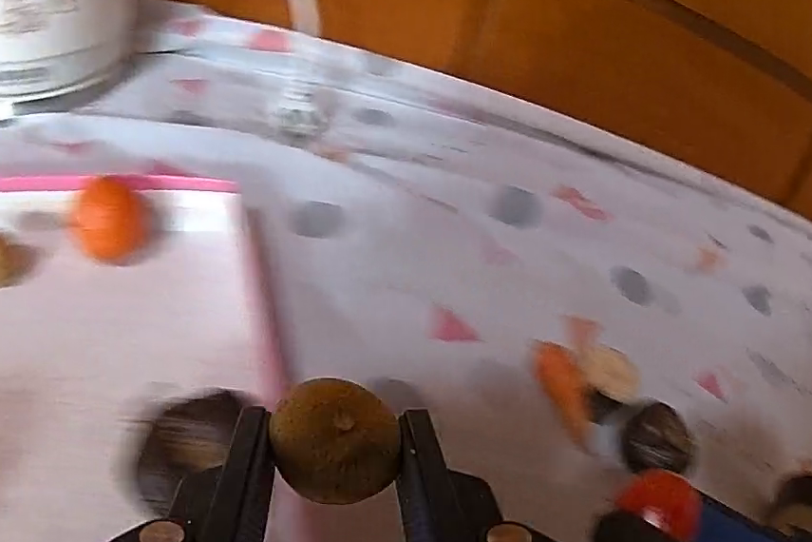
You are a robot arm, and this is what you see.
(1) If this photo were rotated 90 degrees counterclockwise, would the round brown fruit near <334, 442> be above or below the dark round fruit near <190, 437>?
Solution: above
(2) If a cloth is pulled across the picture starting from the right edge, which gets covered first: the round brown fruit near <334, 442> or the dark round fruit near <190, 437>?
Solution: the round brown fruit
(3) If the lens is focused on the round brown fruit near <334, 442>, should I tell the photographer to turn the focus nearer or farther to sharpen the dark round fruit near <190, 437>?
Solution: farther
